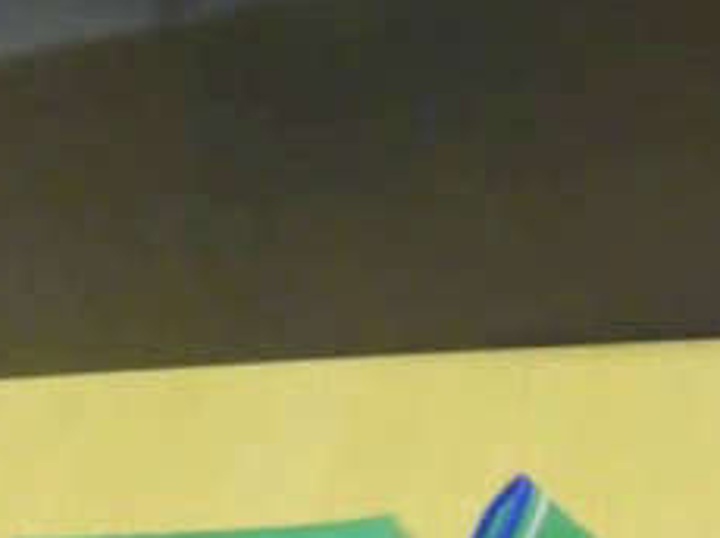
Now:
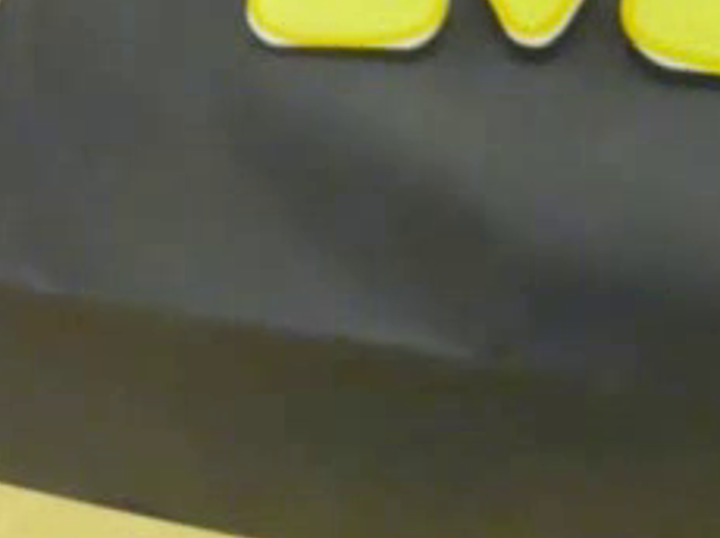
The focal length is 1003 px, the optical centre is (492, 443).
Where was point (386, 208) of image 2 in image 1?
out of view
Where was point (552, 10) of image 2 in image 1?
out of view
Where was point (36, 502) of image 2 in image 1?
out of view
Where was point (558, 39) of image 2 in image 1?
out of view
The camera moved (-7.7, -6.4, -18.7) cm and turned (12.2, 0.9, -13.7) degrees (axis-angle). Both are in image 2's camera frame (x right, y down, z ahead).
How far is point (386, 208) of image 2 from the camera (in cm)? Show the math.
In image 1: out of view, so can't triangulate
Depth ≈ 49.6 cm
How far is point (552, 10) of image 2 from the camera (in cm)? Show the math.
In image 1: out of view, so can't triangulate
Depth ≈ 43.1 cm
